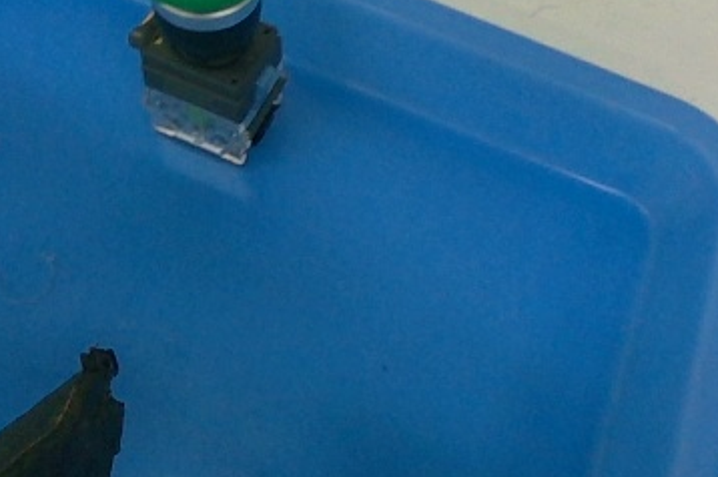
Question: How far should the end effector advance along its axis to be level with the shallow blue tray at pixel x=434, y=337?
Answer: 11.1 centimeters

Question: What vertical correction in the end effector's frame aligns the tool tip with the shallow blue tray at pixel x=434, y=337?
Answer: down: 7.9 centimeters

